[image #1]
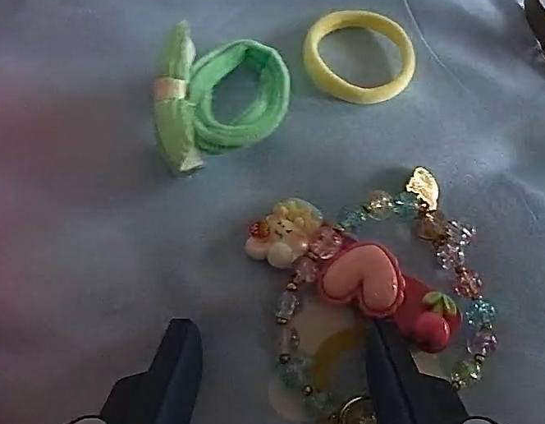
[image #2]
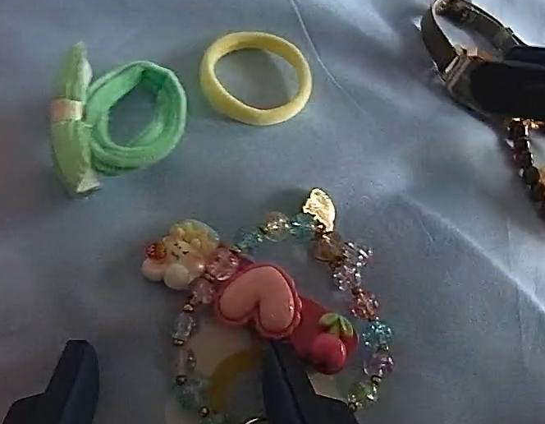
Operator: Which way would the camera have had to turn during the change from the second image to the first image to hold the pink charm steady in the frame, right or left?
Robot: right
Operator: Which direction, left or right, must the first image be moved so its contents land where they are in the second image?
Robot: left
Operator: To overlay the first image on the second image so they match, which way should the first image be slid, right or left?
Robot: left
